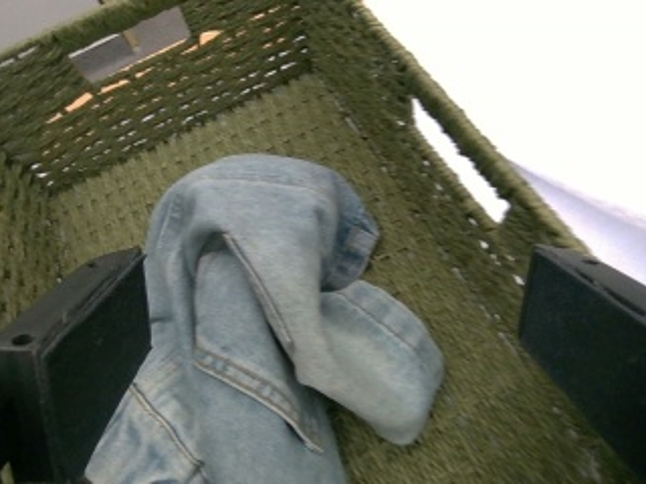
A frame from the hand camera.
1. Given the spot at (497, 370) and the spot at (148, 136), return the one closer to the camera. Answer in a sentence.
The spot at (497, 370) is closest.
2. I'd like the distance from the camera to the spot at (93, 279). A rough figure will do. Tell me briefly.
Close to 8 cm.
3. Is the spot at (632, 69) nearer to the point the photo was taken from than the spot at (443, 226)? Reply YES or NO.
NO
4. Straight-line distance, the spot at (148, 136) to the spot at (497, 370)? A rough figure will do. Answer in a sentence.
The distance is about 31 cm.
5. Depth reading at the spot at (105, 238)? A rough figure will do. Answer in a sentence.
That's 33 cm.
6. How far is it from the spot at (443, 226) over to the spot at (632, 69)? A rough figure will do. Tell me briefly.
Somewhere around 20 cm.
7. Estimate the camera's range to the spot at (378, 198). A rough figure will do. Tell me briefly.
Maybe 32 cm.
